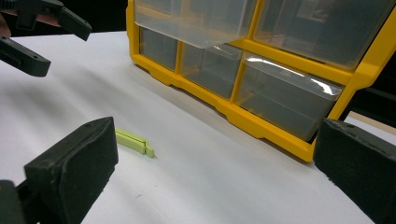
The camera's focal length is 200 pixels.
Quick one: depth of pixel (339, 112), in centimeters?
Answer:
That's 20.9 centimeters.
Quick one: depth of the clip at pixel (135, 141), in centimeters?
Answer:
That's 23.0 centimeters.
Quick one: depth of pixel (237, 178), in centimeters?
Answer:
That's 22.1 centimeters.
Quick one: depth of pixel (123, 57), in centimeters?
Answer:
That's 46.8 centimeters.
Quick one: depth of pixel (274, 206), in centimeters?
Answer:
That's 19.8 centimeters.
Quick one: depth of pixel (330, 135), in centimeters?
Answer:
That's 8.0 centimeters.
